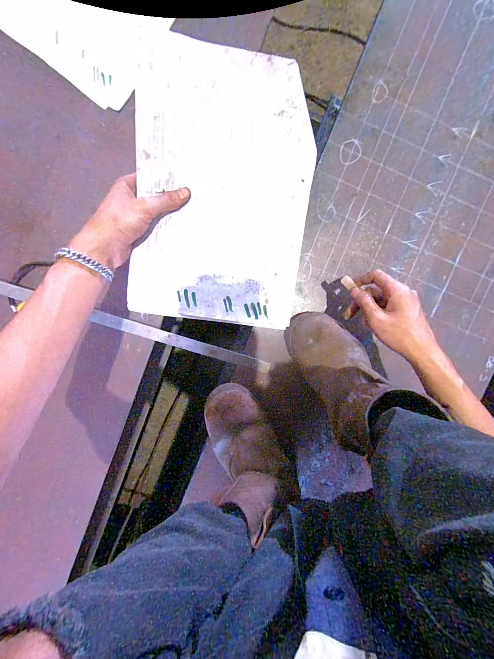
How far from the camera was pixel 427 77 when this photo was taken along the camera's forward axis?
47.2cm

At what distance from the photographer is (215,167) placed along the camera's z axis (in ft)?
1.120

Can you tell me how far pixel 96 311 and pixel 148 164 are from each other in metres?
0.244

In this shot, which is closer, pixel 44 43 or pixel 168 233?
pixel 168 233

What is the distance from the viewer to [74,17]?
436mm

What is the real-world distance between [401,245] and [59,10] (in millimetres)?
661

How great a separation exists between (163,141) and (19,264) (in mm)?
339

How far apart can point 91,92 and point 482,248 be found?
706 mm

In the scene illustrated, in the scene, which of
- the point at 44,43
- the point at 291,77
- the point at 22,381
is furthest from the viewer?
the point at 44,43

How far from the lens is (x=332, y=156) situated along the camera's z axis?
0.474 meters

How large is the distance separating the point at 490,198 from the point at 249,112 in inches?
18.12

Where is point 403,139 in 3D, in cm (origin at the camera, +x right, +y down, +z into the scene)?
(26.7, -32.3, 47.8)

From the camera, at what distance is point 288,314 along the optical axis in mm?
380

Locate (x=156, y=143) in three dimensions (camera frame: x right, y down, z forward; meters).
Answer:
(-0.103, -0.211, 0.319)

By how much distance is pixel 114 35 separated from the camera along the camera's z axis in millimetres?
440

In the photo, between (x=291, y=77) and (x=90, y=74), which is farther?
(x=90, y=74)

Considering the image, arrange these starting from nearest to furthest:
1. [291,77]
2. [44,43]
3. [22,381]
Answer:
[22,381] < [291,77] < [44,43]

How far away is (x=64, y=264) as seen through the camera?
0.275 metres

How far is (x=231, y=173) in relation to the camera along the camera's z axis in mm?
345

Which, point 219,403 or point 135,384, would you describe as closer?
point 219,403

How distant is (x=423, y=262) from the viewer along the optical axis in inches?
19.72

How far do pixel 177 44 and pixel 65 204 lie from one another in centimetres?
30.4

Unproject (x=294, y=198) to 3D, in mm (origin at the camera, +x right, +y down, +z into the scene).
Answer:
(60, -166, 355)
